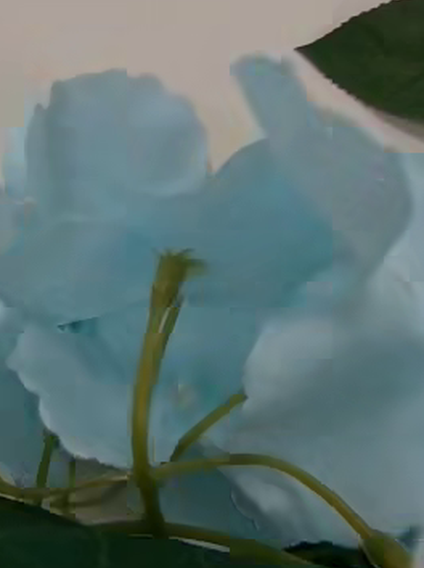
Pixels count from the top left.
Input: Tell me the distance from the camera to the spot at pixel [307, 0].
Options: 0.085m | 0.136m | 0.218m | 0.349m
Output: 0.218m
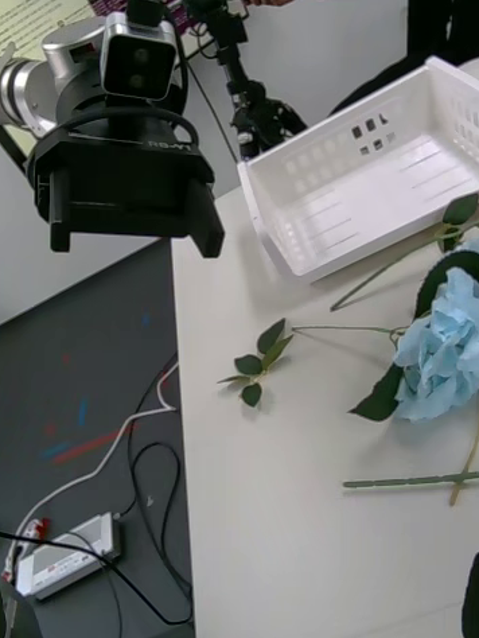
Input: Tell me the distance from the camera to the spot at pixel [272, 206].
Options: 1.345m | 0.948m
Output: 0.948m
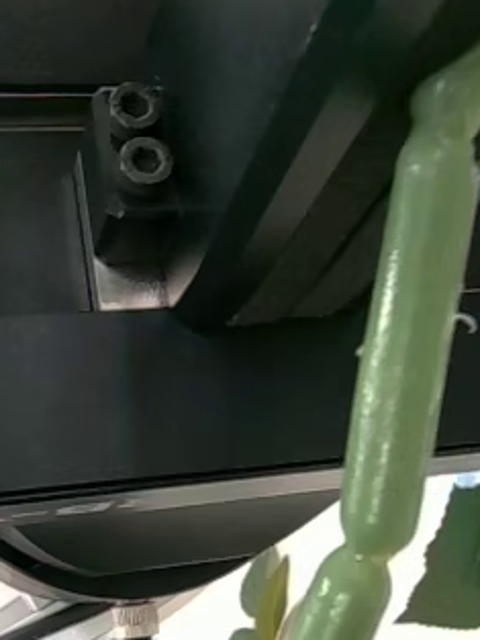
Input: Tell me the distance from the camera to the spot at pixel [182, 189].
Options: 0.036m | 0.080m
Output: 0.080m
